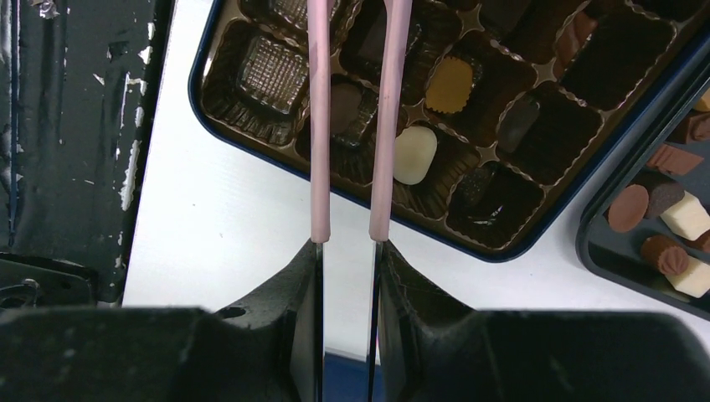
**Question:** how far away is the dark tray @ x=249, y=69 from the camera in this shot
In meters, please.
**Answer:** approximately 0.190 meters

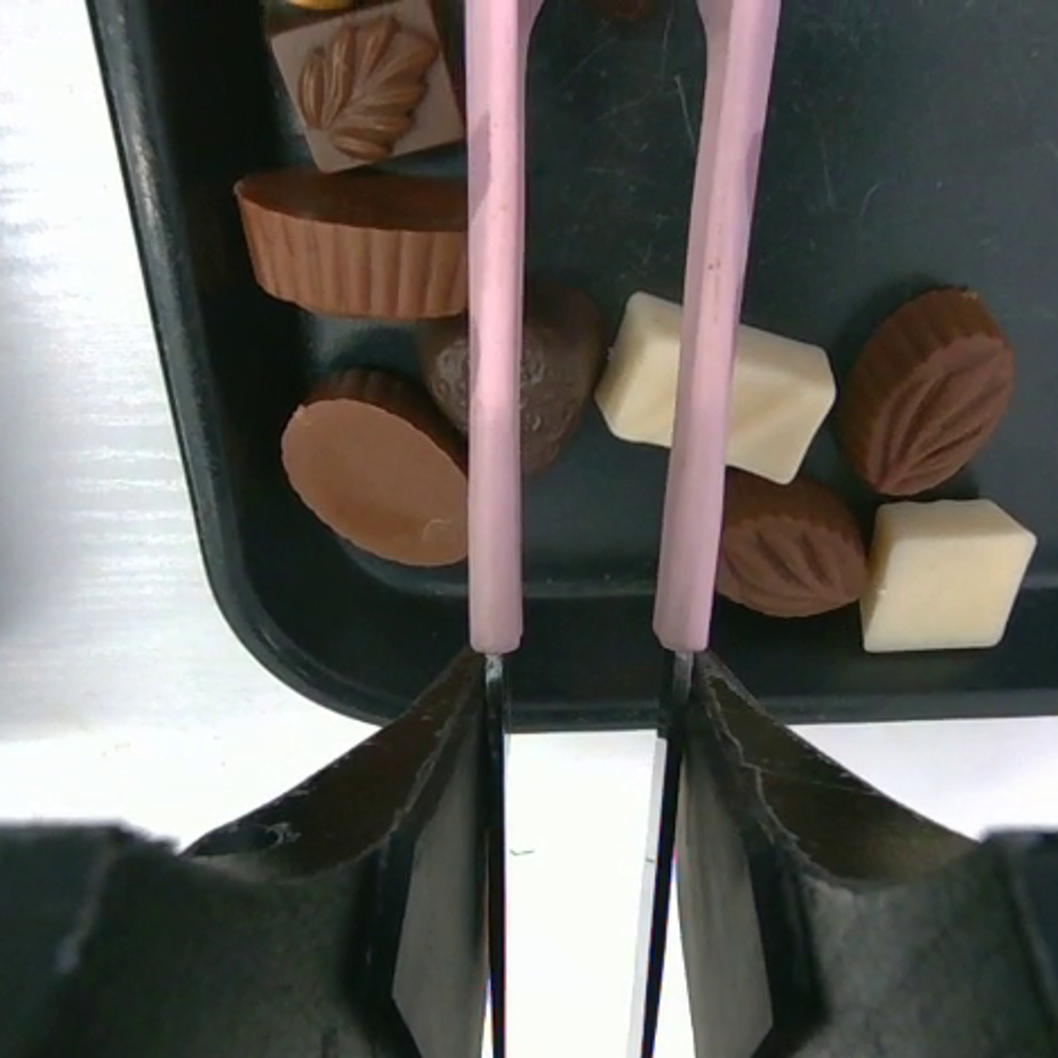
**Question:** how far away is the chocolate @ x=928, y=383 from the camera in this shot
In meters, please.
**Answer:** approximately 0.157 meters

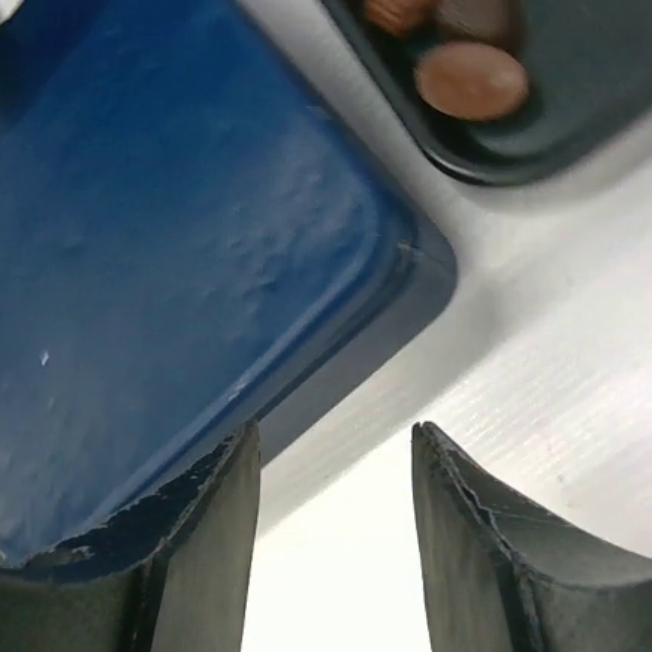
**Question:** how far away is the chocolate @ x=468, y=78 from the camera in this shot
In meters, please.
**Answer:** approximately 0.222 meters

